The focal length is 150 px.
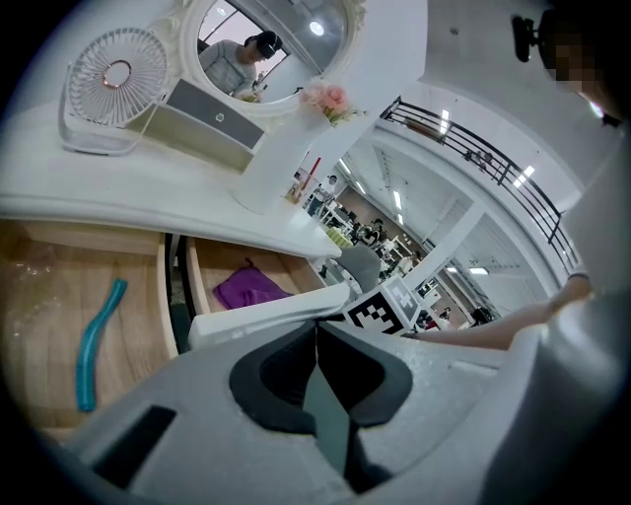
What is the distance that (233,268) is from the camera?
0.326m

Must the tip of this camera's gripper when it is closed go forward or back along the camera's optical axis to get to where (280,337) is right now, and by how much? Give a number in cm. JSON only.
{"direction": "back", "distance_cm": 3.1}

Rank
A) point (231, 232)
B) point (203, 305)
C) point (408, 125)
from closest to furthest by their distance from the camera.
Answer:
point (203, 305) < point (231, 232) < point (408, 125)

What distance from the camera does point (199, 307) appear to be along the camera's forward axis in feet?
0.492

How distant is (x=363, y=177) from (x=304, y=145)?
15.729ft

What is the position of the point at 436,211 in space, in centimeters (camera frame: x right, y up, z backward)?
(309.1, 97.1, -314.5)

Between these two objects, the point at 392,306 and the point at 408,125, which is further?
the point at 408,125

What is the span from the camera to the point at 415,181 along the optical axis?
3.004 metres

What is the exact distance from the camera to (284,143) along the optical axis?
240mm

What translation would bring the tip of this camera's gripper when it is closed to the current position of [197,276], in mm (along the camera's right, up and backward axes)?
(-171, 16, -62)

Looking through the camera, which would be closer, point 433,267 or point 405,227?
point 433,267

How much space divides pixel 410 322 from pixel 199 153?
0.557m

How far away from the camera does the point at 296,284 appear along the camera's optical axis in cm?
45.5

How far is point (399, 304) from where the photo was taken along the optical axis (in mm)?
156

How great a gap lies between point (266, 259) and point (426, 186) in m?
3.839

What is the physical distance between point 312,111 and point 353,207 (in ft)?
15.827

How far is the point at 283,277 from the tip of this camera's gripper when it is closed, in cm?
34.9

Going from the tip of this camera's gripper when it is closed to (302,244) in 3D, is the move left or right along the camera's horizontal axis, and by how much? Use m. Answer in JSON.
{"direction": "left", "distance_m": 0.040}

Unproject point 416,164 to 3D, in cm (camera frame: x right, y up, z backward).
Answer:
(190.0, 160.8, -226.3)

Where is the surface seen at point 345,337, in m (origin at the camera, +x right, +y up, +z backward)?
(0.017, -0.051, -0.078)

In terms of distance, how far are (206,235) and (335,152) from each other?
2.544ft

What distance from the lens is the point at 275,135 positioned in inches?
9.36

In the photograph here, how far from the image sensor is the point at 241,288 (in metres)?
0.297

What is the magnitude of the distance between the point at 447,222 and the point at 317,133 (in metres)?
4.302

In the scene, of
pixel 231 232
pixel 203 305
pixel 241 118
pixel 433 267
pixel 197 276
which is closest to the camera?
pixel 203 305

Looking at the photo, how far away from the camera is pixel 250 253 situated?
16.09 inches

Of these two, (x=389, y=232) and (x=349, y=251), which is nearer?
(x=349, y=251)
